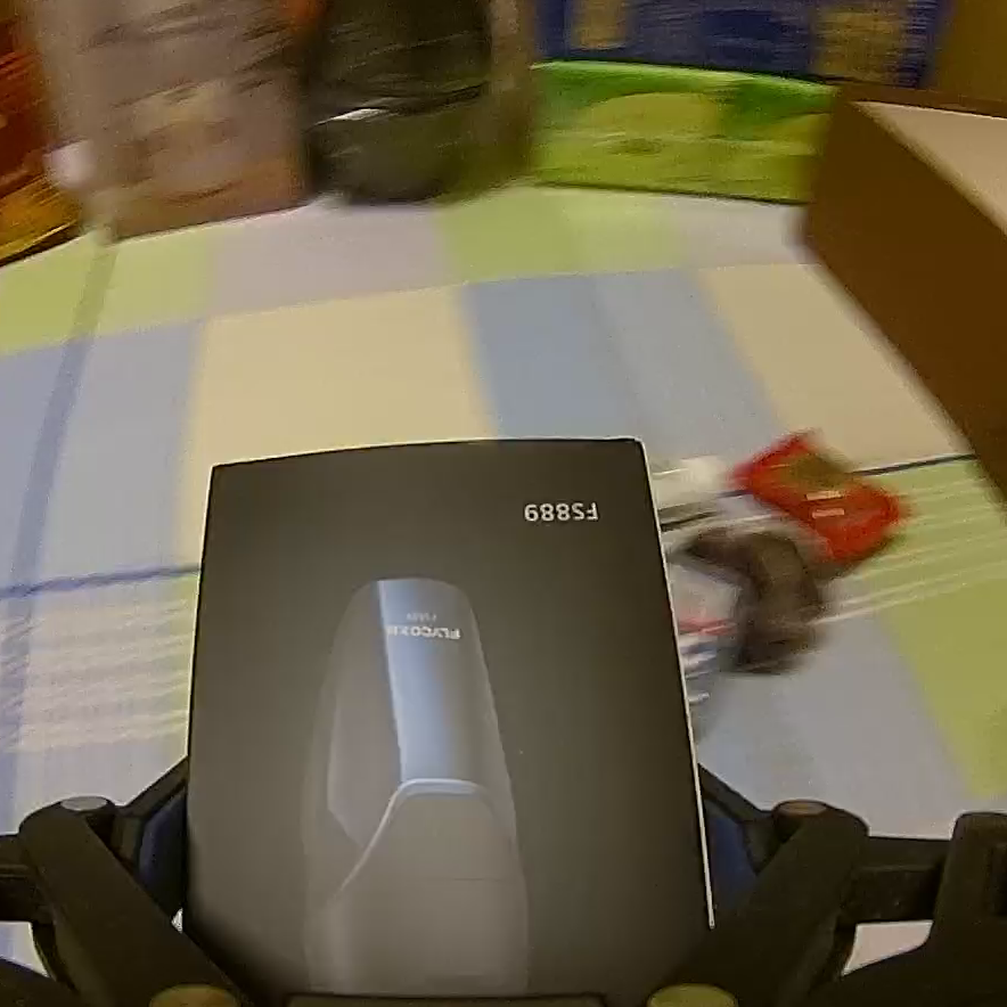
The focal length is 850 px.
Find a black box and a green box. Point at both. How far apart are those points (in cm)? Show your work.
Black box: pixel (445, 761), depth ≈ 11.9 cm
Green box: pixel (666, 129), depth ≈ 49.7 cm
Difference across the image ≈ 34.6 cm
Depth difference = 49.7 - 11.9 = 37.8 cm
Total distance = √(difference across the image² + depth difference²) = √(34.6² + 37.8²) = 51.2 cm
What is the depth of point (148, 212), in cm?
49.3
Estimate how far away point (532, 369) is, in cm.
42.6
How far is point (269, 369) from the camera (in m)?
0.427
